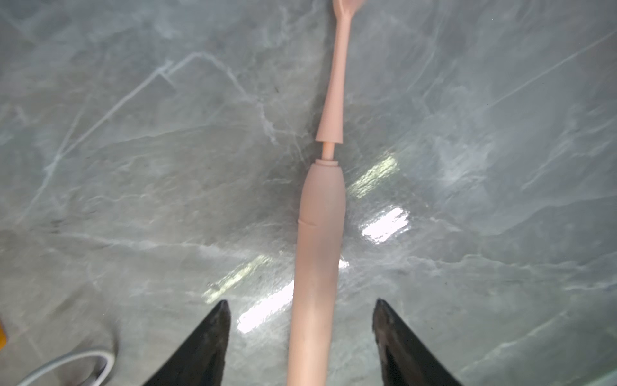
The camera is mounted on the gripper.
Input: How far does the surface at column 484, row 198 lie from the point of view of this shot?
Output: Roughly 12.2 cm.
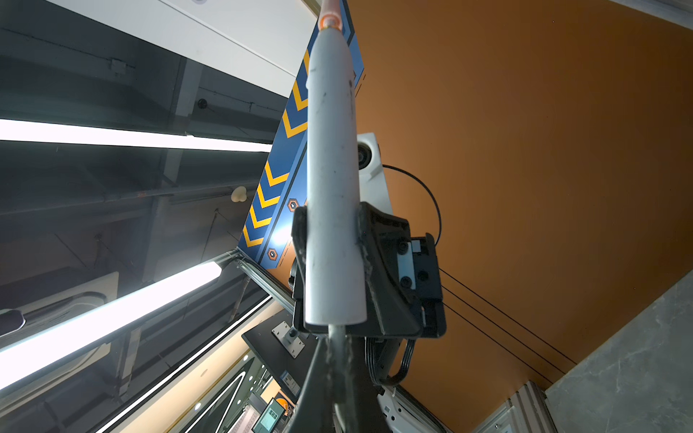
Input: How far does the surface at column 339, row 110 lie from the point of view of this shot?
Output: Roughly 11.9 cm.
